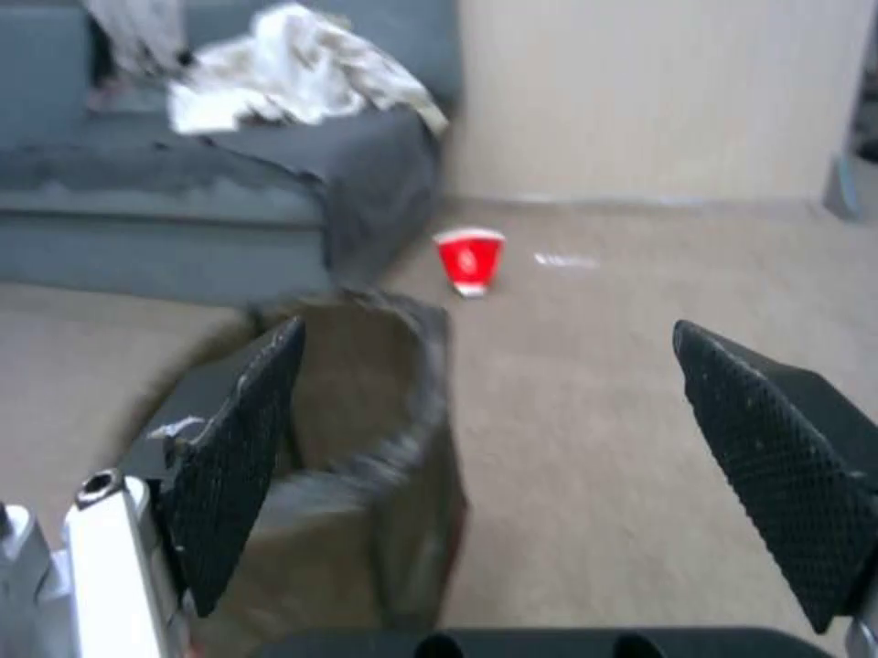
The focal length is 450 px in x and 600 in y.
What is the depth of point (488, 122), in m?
1.459
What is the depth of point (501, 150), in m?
1.477
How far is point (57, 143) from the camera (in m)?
1.120
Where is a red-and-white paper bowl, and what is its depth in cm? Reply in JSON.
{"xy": [471, 249], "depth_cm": 100.0}
